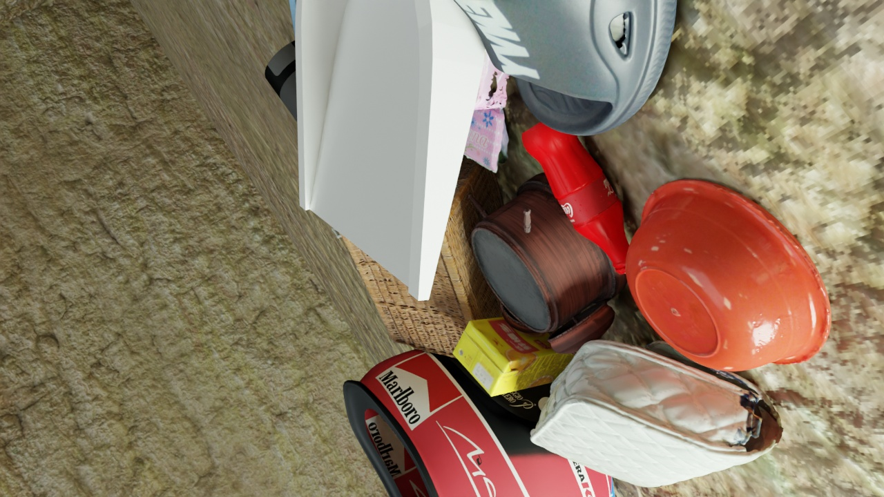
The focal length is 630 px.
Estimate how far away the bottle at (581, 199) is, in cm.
43.4
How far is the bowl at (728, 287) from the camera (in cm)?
37.6
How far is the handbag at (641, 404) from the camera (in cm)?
49.7
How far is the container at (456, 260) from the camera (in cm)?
60.7
